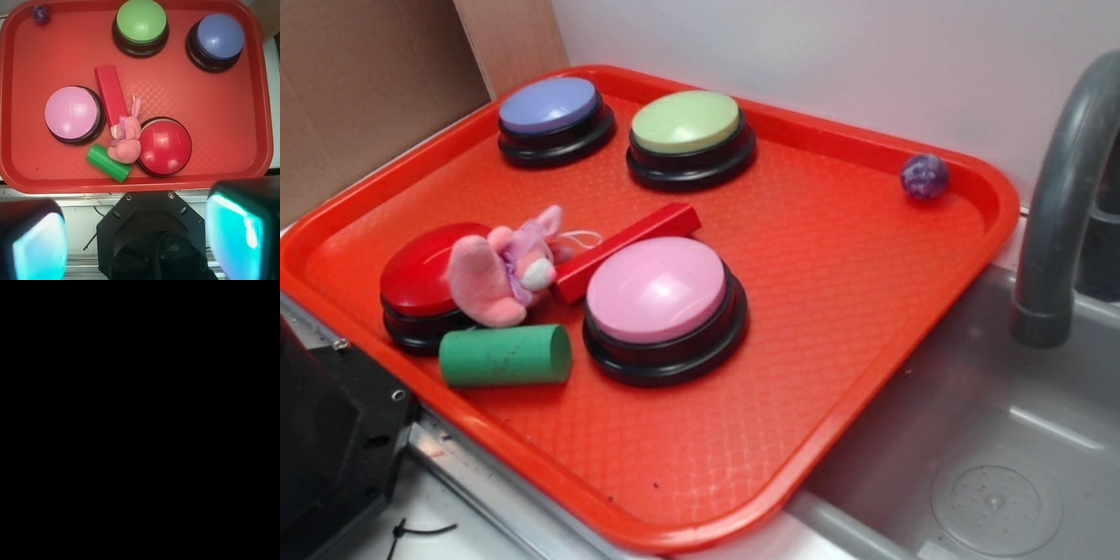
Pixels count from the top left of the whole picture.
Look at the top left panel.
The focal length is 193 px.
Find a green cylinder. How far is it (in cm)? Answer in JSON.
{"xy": [108, 163], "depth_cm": 25.3}
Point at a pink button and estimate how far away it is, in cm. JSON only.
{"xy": [72, 112], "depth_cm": 25.1}
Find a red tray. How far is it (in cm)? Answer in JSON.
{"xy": [18, 175], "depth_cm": 27.4}
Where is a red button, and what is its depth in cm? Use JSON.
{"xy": [164, 146], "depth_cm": 25.1}
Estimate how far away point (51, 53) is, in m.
0.293
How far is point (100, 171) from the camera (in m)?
0.282
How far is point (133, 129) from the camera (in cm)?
23.3
